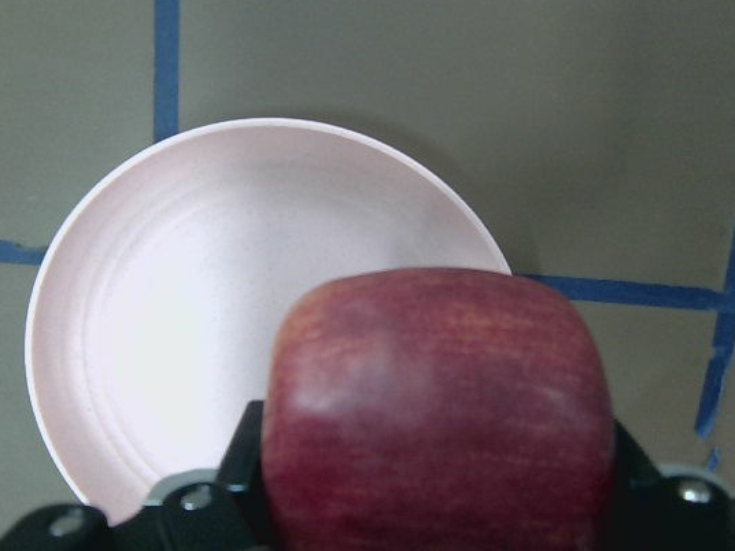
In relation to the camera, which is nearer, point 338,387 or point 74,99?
point 338,387

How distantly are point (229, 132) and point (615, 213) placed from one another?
0.16 m

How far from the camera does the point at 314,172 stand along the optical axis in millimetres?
250

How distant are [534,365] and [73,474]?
0.21m

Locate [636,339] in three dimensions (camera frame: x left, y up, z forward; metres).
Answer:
(-0.115, -0.027, 0.272)

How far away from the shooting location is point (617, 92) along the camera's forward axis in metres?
0.25

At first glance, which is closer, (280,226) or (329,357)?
(329,357)

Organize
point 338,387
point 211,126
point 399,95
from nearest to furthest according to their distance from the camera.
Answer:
point 338,387 < point 211,126 < point 399,95

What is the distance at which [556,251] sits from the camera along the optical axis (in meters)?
0.27

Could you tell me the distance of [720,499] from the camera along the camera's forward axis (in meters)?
0.10

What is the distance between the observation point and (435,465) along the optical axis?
12.4 cm

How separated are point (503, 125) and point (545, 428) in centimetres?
16.0

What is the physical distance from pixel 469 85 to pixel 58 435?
8.58 inches

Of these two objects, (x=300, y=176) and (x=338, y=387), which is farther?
(x=300, y=176)

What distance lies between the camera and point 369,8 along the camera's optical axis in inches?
9.79

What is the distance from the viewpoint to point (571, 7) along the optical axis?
0.25 metres

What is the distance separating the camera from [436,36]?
0.25 m

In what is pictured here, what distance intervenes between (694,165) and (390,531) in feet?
0.68

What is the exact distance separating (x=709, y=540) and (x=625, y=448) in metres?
0.03

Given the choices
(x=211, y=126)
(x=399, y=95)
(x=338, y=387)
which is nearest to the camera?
(x=338, y=387)

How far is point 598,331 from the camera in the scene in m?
0.27

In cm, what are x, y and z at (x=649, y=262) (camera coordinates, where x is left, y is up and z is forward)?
(-11.7, 0.5, 26.5)

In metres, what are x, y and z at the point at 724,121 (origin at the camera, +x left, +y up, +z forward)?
(-0.142, 0.061, 0.252)
